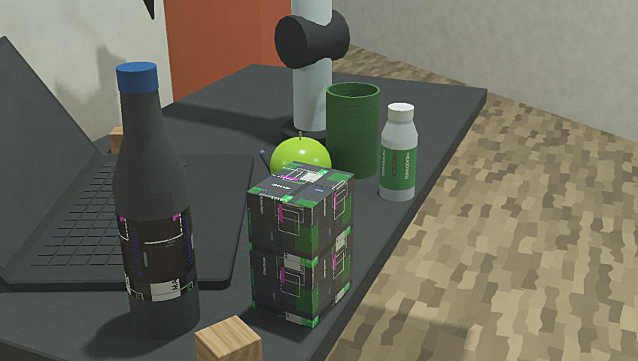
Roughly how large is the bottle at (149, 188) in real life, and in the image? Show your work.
True size ≈ 23.5 cm
Edges: (132, 62), (171, 338)
Apparent size = sqrt((171 - 132)^2 + (338 - 62)^2) = 279 px
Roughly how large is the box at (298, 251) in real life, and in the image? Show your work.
True size ≈ 14.5 cm
Edges: (297, 322), (300, 161)
Apparent size = sqrt((300 - 297)^2 + (322 - 161)^2) = 161 px
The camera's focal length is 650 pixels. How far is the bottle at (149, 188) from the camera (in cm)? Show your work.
Depth = focal length * true size / apparent size = 650 * 23.5 / 279 = 54.7 cm
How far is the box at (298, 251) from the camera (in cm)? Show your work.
Depth = focal length * true size / apparent size = 650 * 14.5 / 161 = 58.5 cm
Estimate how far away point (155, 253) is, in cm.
52.6
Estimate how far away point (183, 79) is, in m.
2.885
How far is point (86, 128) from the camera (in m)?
1.303
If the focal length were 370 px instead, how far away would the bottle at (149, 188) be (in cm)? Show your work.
Depth = focal length * true size / apparent size = 370 * 23.5 / 279 = 31.2 cm
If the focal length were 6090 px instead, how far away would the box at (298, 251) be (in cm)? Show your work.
Depth = focal length * true size / apparent size = 6090 * 14.5 / 161 = 548.5 cm
